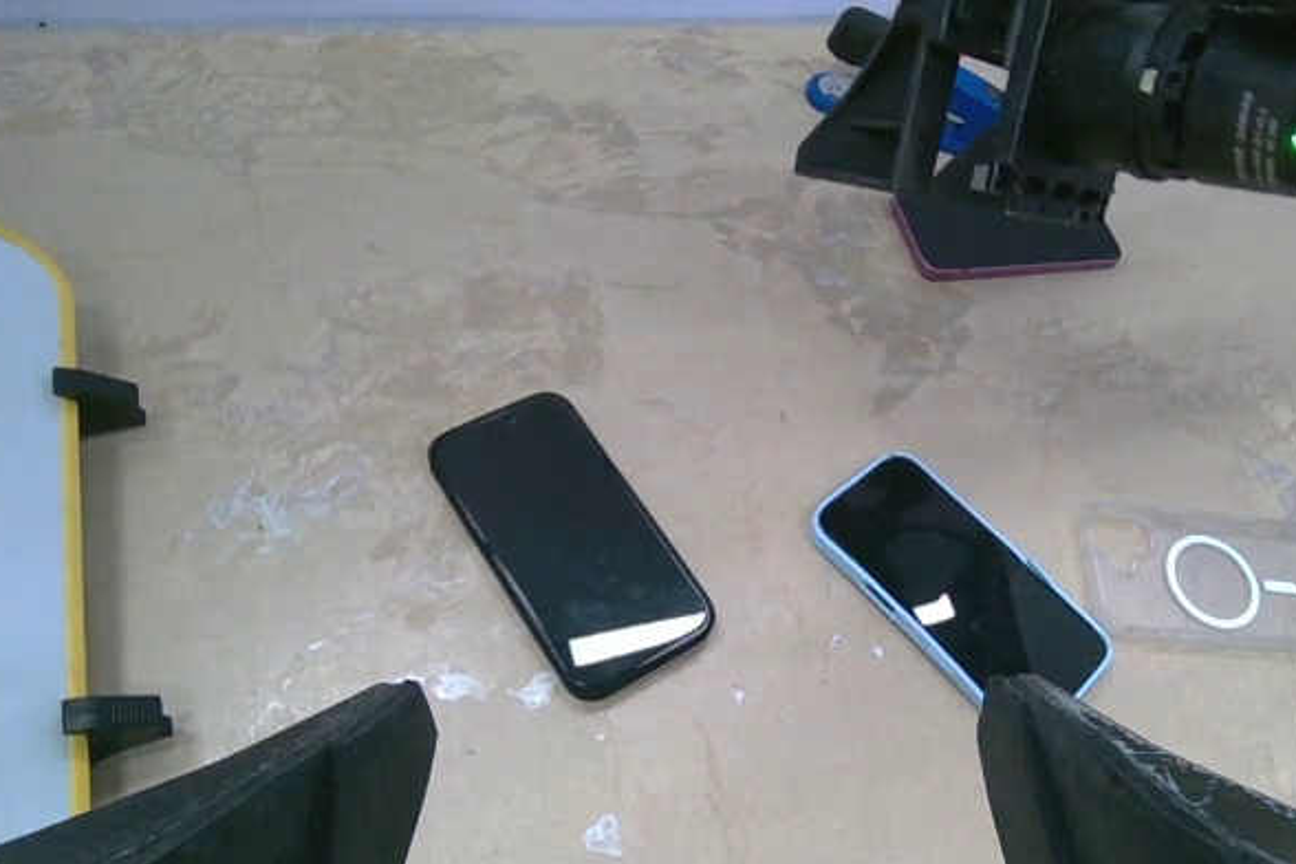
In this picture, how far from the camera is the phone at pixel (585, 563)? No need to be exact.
Its depth is about 0.43 metres.
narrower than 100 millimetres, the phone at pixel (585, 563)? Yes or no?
yes
